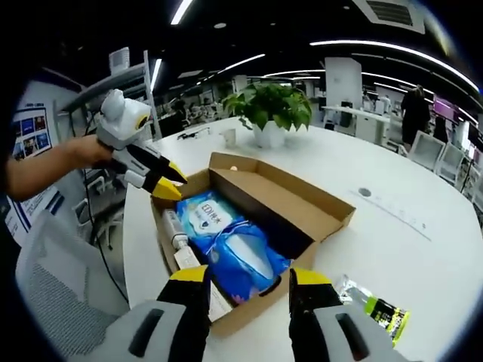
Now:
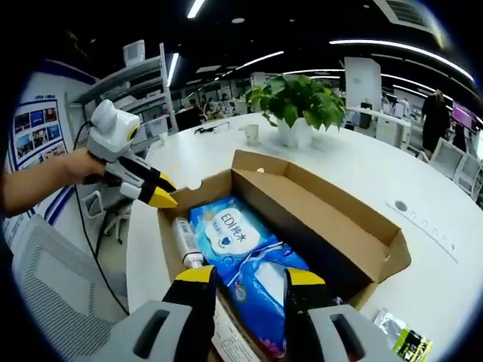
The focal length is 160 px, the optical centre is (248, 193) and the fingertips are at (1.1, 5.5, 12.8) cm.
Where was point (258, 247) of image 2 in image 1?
[229, 225]
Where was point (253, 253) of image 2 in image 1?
[225, 229]
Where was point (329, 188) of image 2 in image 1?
[293, 180]
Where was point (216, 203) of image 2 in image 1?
[198, 196]
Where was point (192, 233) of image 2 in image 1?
[179, 220]
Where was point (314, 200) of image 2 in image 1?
[280, 190]
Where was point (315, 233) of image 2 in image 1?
[276, 214]
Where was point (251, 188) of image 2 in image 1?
[226, 183]
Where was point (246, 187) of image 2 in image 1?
[221, 182]
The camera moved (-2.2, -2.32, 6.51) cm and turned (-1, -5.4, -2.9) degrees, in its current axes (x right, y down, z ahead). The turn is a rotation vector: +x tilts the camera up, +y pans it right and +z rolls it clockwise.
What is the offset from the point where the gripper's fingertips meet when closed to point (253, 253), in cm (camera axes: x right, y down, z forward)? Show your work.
Same point in image 1: (225, 229)
Lens distortion: too large to triangulate
Depth by eye ≈ 19.5 cm
Right of the camera ≈ 0.6 cm
Down from the camera ≈ 7.7 cm
From the fingertips = (right, down, depth) - fingertips = (0.6, 7.7, 19.5) - (1.1, 5.5, 12.8) = (-0.5, 2.2, 6.7) cm
If I closed now, would that point be between the fingertips? no
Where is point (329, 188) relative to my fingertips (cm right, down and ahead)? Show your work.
Same point in image 1: (293, 180)
Lens distortion: too large to triangulate
Depth by eye ≈ 29.0 cm
Right of the camera ≈ 16.0 cm
Down from the camera ≈ -1.0 cm
From the fingertips = (right, down, depth) - fingertips = (16.0, -1.0, 29.0) - (1.1, 5.5, 12.8) = (14.9, -6.5, 16.2) cm
If I closed now, would that point be between the fingertips? no
